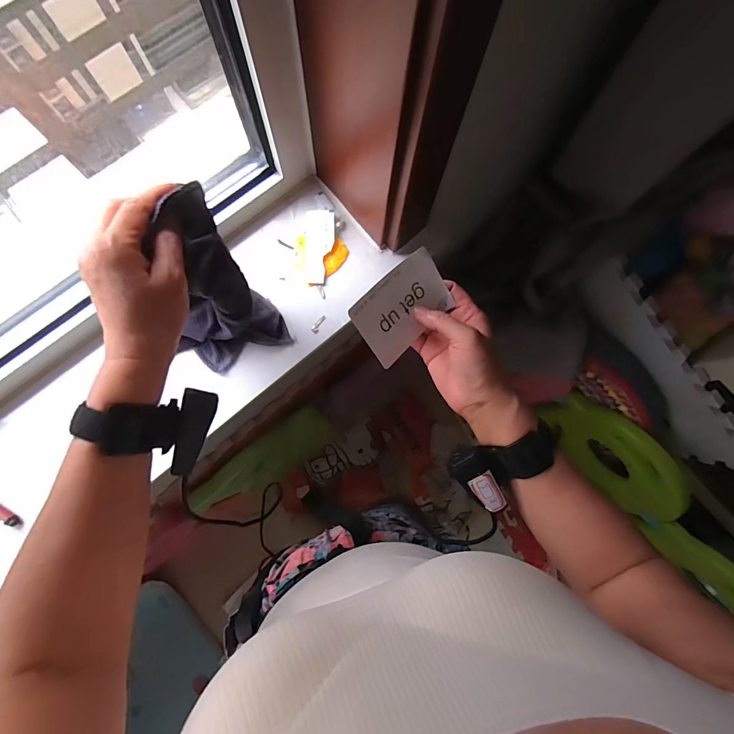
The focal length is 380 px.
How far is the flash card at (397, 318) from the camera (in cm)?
36.5
